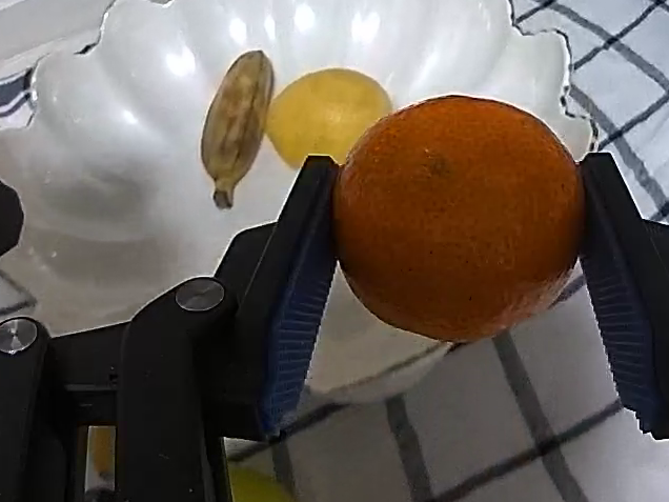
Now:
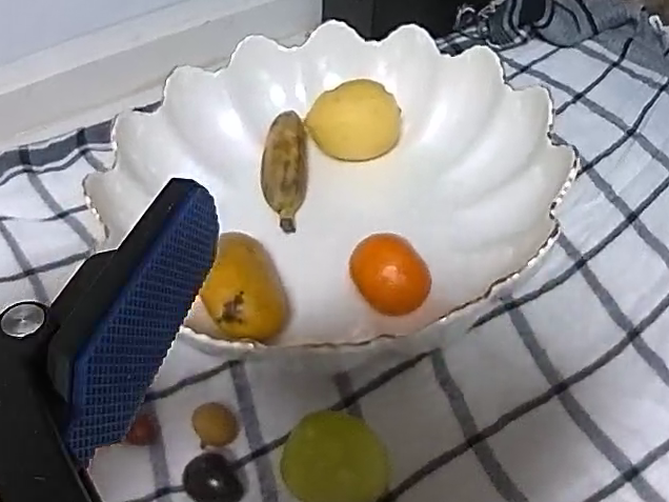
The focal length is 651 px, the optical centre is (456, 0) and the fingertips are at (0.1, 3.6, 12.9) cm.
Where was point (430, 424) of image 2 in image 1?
[372, 482]
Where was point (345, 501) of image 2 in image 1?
out of view
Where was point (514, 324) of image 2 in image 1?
[499, 354]
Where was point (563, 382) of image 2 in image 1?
[552, 439]
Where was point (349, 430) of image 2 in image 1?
[263, 482]
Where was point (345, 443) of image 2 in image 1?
[256, 497]
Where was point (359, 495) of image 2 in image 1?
out of view
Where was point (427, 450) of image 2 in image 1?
out of view
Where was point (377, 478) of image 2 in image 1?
out of view
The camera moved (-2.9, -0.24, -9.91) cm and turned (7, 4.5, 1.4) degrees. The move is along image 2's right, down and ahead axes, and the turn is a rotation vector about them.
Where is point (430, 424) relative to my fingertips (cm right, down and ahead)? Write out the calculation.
Match in image 1: (372, 482)
Lens distortion: too large to triangulate
Estimated depth ≈ 26.8 cm
Right of the camera ≈ -1.3 cm
Down from the camera ≈ 20.6 cm
Offset = (right, down, depth) - fingertips = (-1.3, 20.6, 26.8) - (0.1, 3.6, 12.9) = (-1.4, 17.0, 13.9) cm
Between the fingers? no
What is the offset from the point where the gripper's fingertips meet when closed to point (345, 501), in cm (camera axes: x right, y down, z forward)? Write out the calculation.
Match in image 1: out of view, so can't triangulate
Estimated depth ≈ 20.8 cm
Right of the camera ≈ -4.6 cm
Down from the camera ≈ 20.8 cm
Offset = (right, down, depth) - fingertips = (-4.6, 20.8, 20.8) - (0.1, 3.6, 12.9) = (-4.7, 17.2, 7.9) cm
Between the fingers? no
